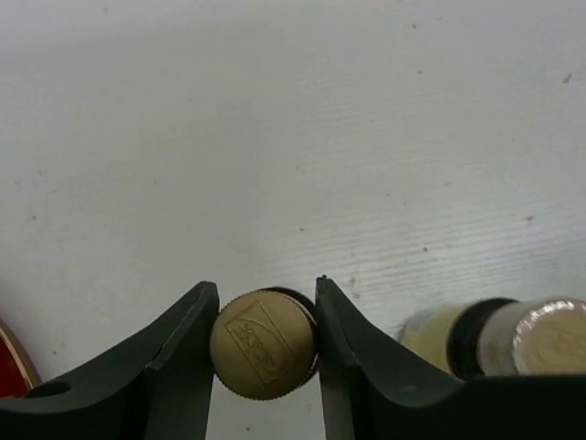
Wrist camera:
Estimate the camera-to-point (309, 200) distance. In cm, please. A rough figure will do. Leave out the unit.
29

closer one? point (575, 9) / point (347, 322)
point (347, 322)

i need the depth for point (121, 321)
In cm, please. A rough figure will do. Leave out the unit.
28

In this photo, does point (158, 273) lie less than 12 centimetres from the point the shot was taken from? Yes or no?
No.

